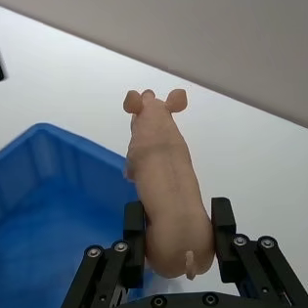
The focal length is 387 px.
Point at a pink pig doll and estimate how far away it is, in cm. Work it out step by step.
Location: (161, 160)
Edge pixels: (148, 89), (182, 275)
Size in pixels = √((182 − 148)² + (275 − 89)²) = 189 px
Real size ≈ 8.9 cm
Distance from the camera = focal length × real size ÷ size in pixels = 387 × 8.9 ÷ 189 = 18.2 cm
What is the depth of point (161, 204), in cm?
15.9
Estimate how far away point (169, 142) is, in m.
0.172
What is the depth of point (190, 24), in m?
0.543
